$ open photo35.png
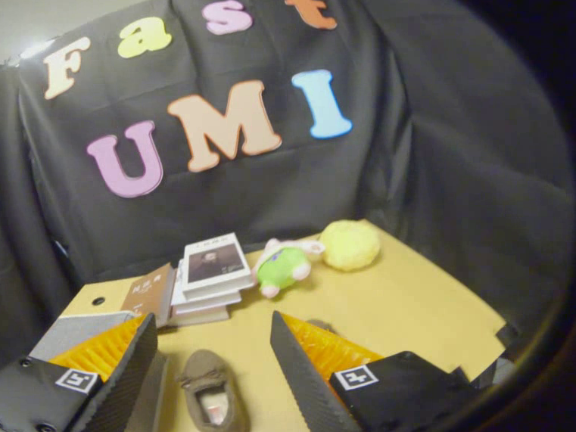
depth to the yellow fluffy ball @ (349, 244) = 65.5 centimetres
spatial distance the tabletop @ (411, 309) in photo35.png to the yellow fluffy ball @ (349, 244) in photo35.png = 26.3 centimetres
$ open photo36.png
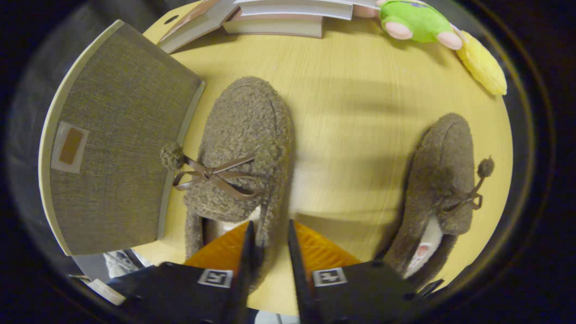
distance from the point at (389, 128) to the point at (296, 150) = 11.2 centimetres
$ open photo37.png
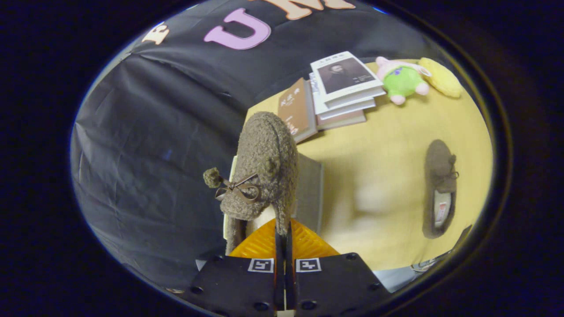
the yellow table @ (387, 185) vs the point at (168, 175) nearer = the yellow table @ (387, 185)
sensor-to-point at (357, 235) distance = 26.7 centimetres
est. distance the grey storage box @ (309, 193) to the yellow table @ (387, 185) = 18.7 centimetres
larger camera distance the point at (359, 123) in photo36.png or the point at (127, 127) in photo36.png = the point at (359, 123) in photo36.png
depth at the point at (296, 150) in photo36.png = 18.1 centimetres
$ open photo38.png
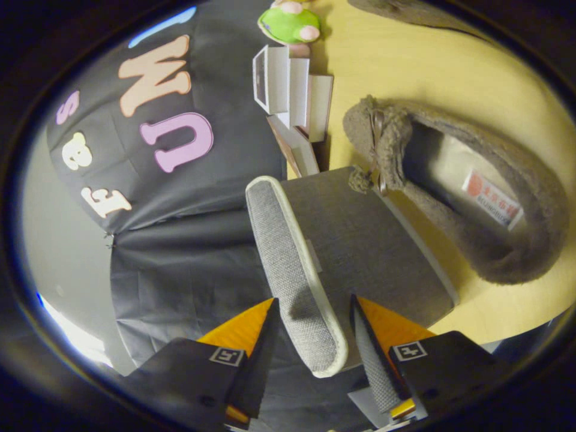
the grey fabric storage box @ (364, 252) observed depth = 18.7 centimetres
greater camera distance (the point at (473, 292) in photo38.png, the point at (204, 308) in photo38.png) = the point at (204, 308) in photo38.png
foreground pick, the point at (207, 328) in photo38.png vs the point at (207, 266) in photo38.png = the point at (207, 328) in photo38.png
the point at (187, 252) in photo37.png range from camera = 50.7 centimetres
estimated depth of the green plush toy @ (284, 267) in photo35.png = 58.6 centimetres
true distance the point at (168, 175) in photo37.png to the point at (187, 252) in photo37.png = 49.7 centimetres
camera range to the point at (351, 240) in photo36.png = 16.0 centimetres
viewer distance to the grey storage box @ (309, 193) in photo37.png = 32.0 centimetres
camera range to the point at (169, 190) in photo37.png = 54.6 centimetres
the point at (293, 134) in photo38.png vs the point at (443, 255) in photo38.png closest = the point at (443, 255) in photo38.png
